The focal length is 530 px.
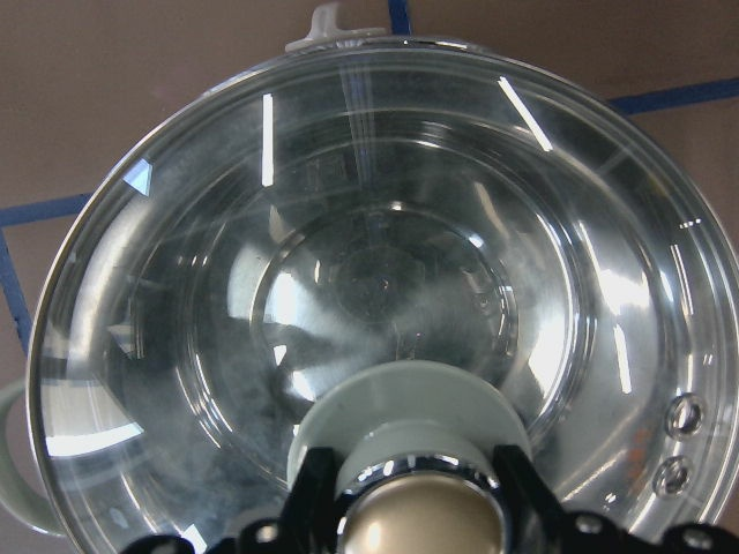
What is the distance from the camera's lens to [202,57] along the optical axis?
276 millimetres

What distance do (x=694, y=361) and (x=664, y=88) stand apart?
17.1 centimetres

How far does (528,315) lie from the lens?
25.8 cm

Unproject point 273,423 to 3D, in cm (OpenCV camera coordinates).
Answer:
(-5.0, 7.2, 25.7)

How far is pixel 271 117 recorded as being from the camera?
6.88 inches

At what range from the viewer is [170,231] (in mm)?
186

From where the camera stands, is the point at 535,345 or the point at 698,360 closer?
the point at 698,360

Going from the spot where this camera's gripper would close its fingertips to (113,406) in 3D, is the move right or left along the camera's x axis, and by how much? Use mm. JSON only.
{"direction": "left", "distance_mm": 106}

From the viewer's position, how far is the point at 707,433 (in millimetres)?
187

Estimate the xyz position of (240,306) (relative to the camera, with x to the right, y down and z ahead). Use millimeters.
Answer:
(-63, 15, 247)

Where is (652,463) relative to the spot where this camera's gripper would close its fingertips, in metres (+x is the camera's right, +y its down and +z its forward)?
(0.093, 0.012, 0.041)

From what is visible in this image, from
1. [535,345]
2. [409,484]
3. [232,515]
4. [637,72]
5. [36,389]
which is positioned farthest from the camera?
[637,72]

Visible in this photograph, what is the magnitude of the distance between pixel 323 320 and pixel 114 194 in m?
0.12

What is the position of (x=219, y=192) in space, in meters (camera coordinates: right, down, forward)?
(-0.056, -0.029, 0.192)

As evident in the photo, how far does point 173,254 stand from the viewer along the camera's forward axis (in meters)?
0.20

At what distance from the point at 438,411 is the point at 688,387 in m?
0.10

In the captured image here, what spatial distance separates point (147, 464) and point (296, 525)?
0.382 ft

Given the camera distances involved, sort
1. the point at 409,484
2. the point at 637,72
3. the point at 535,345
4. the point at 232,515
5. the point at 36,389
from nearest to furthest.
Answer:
the point at 409,484 < the point at 36,389 < the point at 232,515 < the point at 535,345 < the point at 637,72

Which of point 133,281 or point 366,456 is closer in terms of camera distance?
point 366,456

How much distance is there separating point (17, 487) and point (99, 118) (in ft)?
0.60

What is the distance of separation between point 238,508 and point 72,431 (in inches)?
3.12

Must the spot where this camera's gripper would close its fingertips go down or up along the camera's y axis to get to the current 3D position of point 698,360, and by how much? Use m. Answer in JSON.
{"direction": "up", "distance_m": 0.029}

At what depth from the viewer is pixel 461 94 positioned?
0.17 m

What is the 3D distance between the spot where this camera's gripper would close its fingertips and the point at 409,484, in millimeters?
34

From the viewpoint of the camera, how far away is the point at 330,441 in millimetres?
147

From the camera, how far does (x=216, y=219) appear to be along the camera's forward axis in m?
0.20
